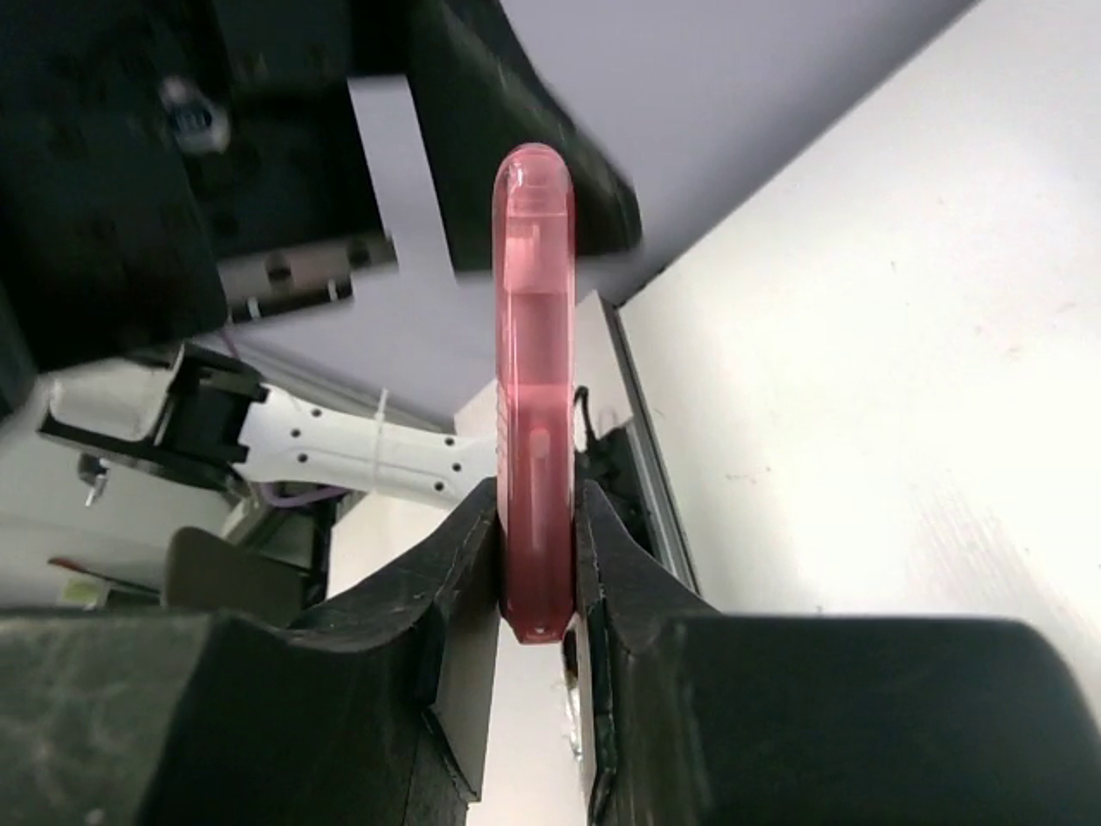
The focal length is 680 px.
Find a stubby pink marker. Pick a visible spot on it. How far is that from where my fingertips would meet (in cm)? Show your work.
Where the fingertips would meet: pixel (538, 495), depth ~ 14.9 cm
Stubby pink marker: pixel (534, 190), depth ~ 11.5 cm
Forward = object depth - fingertip depth = 11.5 - 14.9 = -3.4 cm
Right of the fingertips ~ 0.1 cm
Down from the fingertips ~ -5.6 cm
Straight-line distance = sqrt(forward**2 + right**2 + down**2) = sqrt((-3.4)**2 + 0.1**2 + (-5.6)**2) = 6.6 cm
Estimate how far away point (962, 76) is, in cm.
53.3
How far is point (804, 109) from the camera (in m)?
0.64
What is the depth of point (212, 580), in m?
1.86
